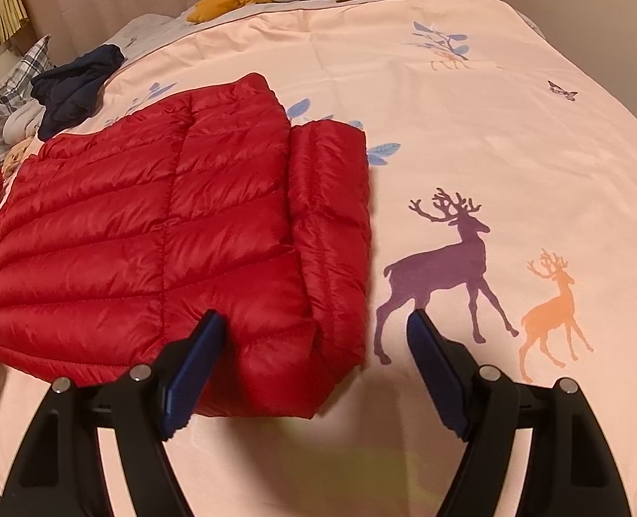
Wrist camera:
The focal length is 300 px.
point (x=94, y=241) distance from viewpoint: 0.14 m
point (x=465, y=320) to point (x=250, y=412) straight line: 0.12 m
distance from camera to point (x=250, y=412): 0.12 m
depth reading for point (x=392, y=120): 0.27 m
